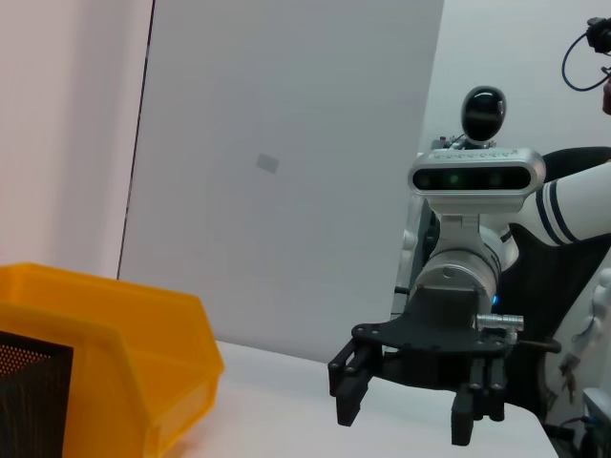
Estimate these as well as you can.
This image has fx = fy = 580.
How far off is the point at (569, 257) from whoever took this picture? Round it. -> approx. 157 cm
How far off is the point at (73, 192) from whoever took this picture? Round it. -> approx. 73 cm
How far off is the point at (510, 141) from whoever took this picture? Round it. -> approx. 281 cm
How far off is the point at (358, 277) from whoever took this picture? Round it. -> approx. 80 cm
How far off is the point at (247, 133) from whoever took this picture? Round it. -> approx. 81 cm
